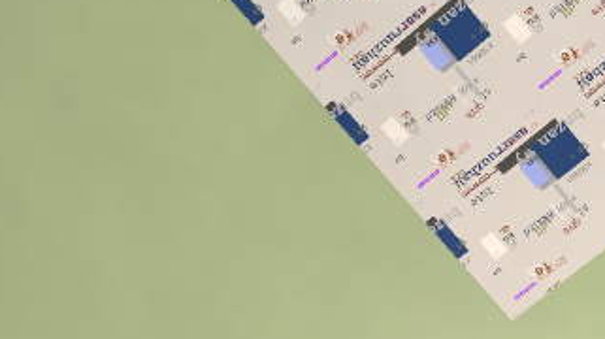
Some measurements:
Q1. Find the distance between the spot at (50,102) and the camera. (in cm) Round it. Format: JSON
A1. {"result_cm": 34}

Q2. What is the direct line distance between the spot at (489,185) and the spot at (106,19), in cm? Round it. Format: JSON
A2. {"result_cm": 18}

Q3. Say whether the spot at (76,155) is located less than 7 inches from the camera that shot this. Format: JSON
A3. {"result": false}

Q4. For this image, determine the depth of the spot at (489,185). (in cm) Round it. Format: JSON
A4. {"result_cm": 32}

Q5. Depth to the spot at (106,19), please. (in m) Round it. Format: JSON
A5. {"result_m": 0.33}

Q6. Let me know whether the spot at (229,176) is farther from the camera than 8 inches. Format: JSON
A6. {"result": true}

